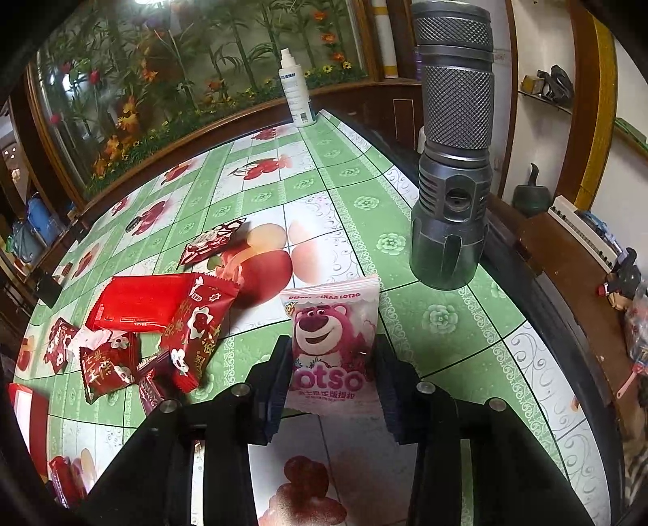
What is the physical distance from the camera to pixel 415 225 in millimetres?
127

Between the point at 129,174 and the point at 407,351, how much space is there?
141.5 cm

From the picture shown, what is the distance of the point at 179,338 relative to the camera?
0.126 meters

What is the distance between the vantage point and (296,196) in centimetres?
24.1

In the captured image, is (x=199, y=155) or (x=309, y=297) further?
(x=199, y=155)

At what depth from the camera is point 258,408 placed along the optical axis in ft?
0.230

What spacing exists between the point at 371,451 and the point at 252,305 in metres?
0.116

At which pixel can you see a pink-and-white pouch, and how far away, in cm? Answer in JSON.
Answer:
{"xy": [334, 344], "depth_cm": 11.1}

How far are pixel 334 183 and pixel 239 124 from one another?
998mm

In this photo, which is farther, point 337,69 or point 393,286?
point 337,69

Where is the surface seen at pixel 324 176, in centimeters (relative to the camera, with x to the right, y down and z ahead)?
(-0.7, -11.3, 25.9)

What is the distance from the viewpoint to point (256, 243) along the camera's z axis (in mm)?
204

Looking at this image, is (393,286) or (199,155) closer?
(393,286)

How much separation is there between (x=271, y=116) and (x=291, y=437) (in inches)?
46.94

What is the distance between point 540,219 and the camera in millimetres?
564

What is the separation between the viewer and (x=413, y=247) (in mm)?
137

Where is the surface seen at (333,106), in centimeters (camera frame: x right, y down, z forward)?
(1.3, -80.8, 96.8)

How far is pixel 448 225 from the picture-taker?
10.9cm
